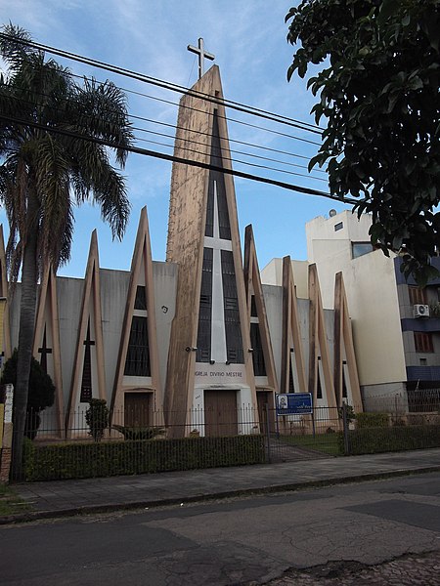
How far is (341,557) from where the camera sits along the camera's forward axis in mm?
6156

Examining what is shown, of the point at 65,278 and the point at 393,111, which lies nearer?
the point at 393,111

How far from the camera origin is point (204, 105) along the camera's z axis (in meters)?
28.8

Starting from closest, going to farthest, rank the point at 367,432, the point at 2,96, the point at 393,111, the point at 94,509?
the point at 393,111, the point at 94,509, the point at 2,96, the point at 367,432

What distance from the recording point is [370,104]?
4.06 metres

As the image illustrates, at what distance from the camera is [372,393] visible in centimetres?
3600

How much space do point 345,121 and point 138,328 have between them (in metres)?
23.0

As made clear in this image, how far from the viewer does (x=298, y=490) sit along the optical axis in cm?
1293

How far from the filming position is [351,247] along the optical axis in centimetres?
4250

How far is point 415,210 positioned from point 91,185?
12679 millimetres

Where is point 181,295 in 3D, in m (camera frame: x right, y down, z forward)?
(-1.97, 0.12, 27.98)

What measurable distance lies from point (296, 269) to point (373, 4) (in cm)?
4421

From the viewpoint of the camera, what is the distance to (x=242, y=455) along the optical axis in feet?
57.8

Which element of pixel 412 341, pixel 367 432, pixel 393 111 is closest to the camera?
pixel 393 111

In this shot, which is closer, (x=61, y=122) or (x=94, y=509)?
(x=94, y=509)

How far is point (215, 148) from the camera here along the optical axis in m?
28.4

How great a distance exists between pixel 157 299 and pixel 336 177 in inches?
938

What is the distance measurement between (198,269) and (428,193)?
75.6ft

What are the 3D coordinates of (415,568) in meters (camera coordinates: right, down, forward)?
(2.03, 2.88, 5.72)

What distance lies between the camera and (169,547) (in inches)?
270

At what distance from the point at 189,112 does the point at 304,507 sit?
81.9 ft

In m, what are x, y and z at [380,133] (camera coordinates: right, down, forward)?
(1.25, -1.24, 4.25)

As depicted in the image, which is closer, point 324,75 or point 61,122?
point 324,75
